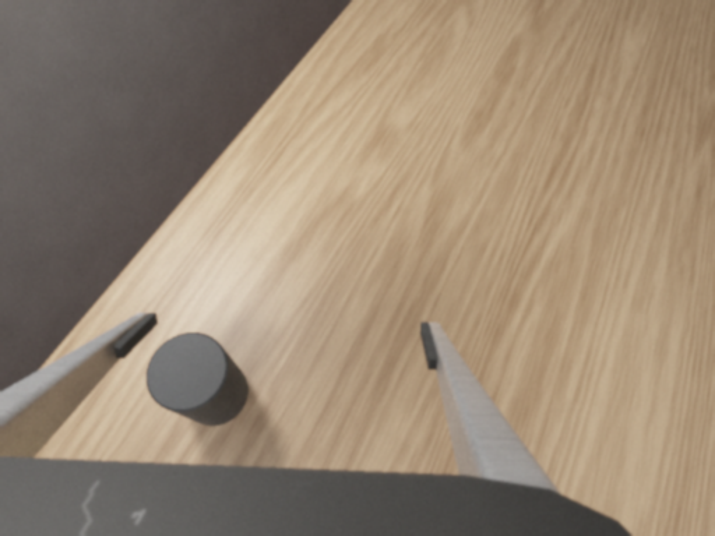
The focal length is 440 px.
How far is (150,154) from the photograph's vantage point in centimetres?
62.2

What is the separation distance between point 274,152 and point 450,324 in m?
0.201

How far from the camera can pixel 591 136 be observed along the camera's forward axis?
0.400 m

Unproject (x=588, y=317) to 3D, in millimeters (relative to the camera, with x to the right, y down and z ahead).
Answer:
(170, 36, 322)

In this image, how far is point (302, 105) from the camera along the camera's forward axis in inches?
15.50

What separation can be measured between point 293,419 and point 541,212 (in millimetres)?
251

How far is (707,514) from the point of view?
0.886 feet

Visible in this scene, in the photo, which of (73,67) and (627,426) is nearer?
(627,426)

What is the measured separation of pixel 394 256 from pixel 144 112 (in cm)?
43.8

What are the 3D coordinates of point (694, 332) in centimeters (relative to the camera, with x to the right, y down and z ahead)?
(24.8, 4.8, 32.2)

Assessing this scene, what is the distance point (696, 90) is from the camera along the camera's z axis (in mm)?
436

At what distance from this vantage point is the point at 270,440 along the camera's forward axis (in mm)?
272

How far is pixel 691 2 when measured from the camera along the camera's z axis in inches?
19.66

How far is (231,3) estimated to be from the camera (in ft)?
2.083

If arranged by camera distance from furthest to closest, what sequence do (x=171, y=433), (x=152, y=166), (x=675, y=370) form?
(x=152, y=166) > (x=675, y=370) > (x=171, y=433)

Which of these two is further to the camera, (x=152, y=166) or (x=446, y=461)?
(x=152, y=166)

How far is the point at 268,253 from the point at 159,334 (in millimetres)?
93
